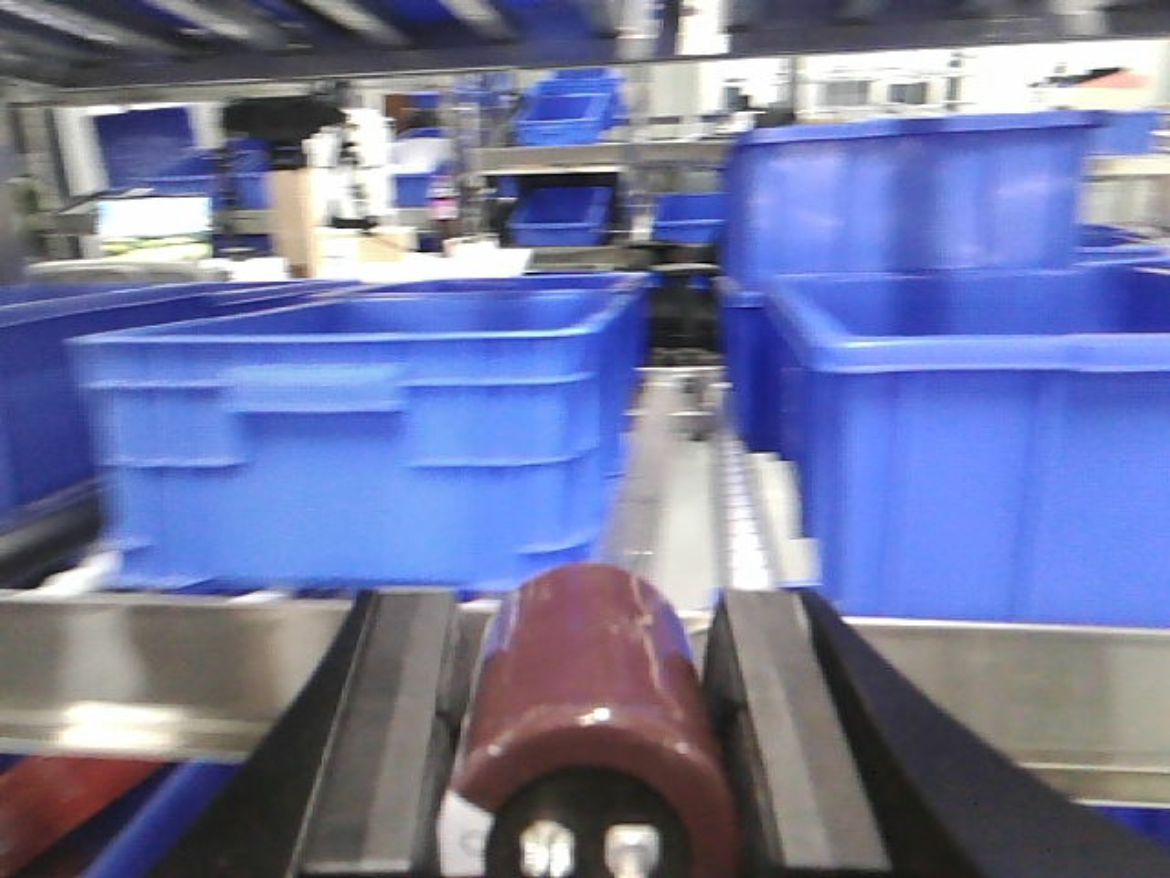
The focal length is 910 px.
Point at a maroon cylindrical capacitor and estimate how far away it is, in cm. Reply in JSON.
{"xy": [587, 725], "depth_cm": 9.0}
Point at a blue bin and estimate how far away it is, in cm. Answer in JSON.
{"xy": [366, 439], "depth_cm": 53.1}
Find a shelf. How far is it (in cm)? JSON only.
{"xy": [165, 670], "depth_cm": 53.7}
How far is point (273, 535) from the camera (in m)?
0.56
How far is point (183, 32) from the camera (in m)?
1.09
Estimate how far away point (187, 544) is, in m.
0.57
